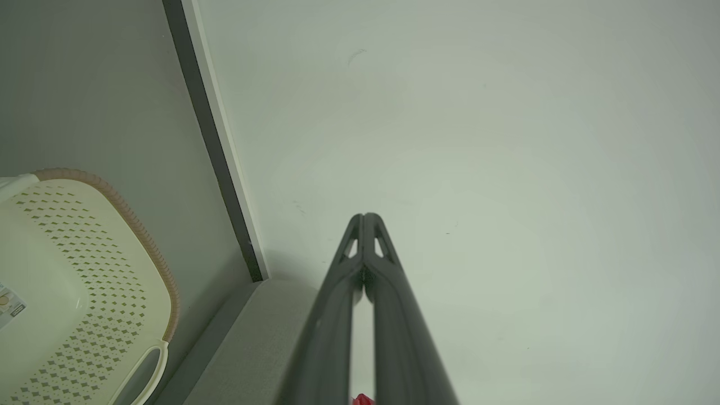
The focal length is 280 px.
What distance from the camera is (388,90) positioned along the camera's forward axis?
1.160 ft

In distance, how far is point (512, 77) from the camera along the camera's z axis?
0.315m

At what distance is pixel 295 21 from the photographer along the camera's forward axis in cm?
34.4

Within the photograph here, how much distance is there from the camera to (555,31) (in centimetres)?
28.4

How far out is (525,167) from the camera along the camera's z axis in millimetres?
357

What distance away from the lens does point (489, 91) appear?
323 mm

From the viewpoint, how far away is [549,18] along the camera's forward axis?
0.921ft
